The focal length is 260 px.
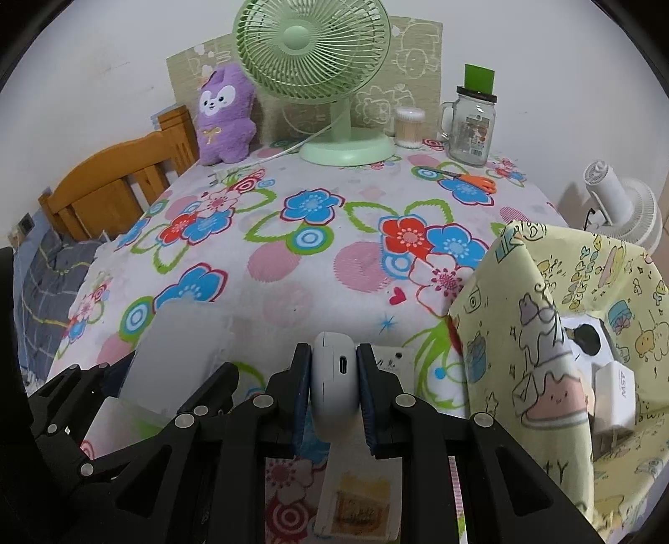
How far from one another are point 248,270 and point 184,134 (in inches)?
18.52

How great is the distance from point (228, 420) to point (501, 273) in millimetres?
132

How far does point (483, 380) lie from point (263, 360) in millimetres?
148

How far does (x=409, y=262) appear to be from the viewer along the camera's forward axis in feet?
0.752

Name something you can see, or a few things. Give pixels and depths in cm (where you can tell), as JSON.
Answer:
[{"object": "glass mug jar", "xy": [471, 126]}, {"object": "printed card", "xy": [360, 502], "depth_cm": 9.7}, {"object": "translucent box", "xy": [180, 356]}, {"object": "small white rounded case", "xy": [337, 377], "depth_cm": 9.9}, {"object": "white charger", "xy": [615, 389]}, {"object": "purple plush", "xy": [224, 113], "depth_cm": 37.2}]

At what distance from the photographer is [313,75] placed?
0.801ft

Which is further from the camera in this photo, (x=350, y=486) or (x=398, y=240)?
(x=398, y=240)

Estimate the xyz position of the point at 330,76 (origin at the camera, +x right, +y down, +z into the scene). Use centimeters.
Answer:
(-0.3, -26.5, 24.5)

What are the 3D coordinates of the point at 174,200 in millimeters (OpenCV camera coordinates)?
(-273, -150, 368)

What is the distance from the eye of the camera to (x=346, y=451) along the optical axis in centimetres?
11.8

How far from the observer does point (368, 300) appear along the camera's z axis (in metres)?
0.206

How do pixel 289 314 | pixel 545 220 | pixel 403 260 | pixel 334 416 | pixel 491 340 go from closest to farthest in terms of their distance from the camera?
pixel 334 416 → pixel 491 340 → pixel 289 314 → pixel 403 260 → pixel 545 220

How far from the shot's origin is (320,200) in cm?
31.0

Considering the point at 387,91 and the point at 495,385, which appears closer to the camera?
the point at 495,385

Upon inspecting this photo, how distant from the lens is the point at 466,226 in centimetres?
26.0

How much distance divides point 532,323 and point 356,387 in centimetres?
7.9

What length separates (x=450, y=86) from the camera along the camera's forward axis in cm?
37.3

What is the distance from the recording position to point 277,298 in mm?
214
